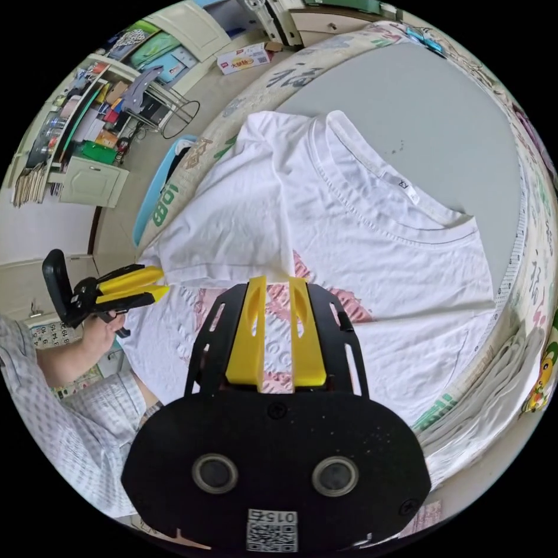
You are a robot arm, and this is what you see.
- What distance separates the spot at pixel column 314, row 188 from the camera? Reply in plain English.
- Relative to the camera, the spot at pixel column 314, row 188 sits at a depth of 18.4 centimeters.
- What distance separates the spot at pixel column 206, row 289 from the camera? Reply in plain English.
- Relative to the camera, the spot at pixel column 206, row 289 sits at a depth of 24.2 centimeters.
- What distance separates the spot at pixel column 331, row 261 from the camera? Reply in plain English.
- Relative to the camera, the spot at pixel column 331, row 261 sits at a depth of 18.9 centimeters.
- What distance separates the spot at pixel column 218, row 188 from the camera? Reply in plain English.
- Relative to the camera, the spot at pixel column 218, row 188 sits at a depth of 19.7 centimeters.
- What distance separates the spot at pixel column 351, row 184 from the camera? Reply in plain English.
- Relative to the camera, the spot at pixel column 351, row 184 sits at a depth of 17.4 centimeters.
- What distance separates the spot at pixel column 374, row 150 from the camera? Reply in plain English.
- Relative to the camera, the spot at pixel column 374, row 150 sits at a depth of 15.2 centimeters.
